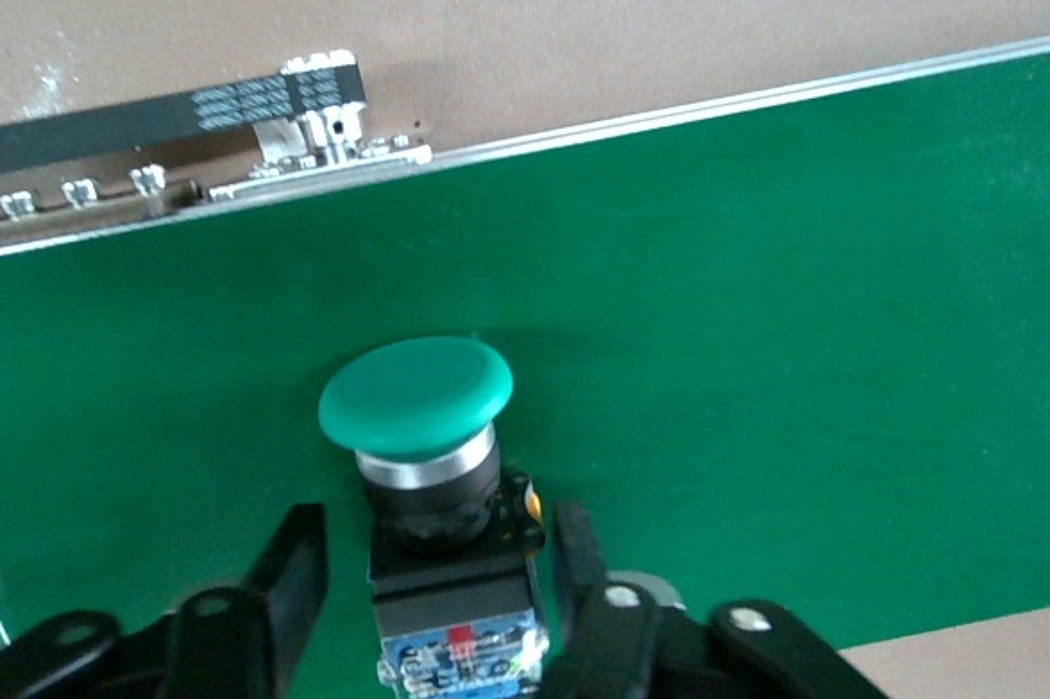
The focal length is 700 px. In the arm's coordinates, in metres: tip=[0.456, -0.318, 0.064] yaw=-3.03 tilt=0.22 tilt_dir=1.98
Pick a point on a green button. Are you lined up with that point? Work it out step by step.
Green button: pixel (417, 451)
Where the gripper would land: (439, 539)
Error right in the picture ≈ -0.003 m
Error up in the picture ≈ 0.037 m
Picture right, in the arm's axes = (cos(yaw), sin(yaw)) = (cos(-3.03), sin(-3.03)) = (-0.994, -0.111)
Picture up, in the arm's axes = (-sin(yaw), cos(yaw)) = (0.111, -0.994)
Move = error right × picture right + error up × picture up = -0.003 × (-0.994, -0.111) + 0.037 × (0.111, -0.994) = (0.007, -0.036) m
Target = tip + move = (0.456, -0.318) + (0.007, -0.036) = (0.463, -0.354) m
Distance to move = √(0.007² + (-0.036)²) = 0.037 m
Lined up (within 0.02 m)? 0.037 ≥ 0.02, so no
